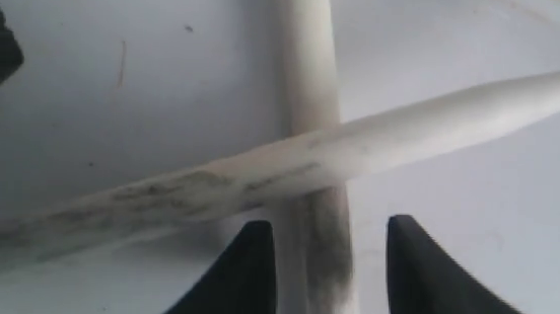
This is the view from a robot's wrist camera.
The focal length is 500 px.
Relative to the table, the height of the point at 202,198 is 2.8 centimeters.
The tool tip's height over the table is 2.4 centimeters.
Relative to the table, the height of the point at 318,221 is 1.8 centimeters.
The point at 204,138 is 0.0 centimeters above the table.
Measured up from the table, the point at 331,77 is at 1.8 centimeters.
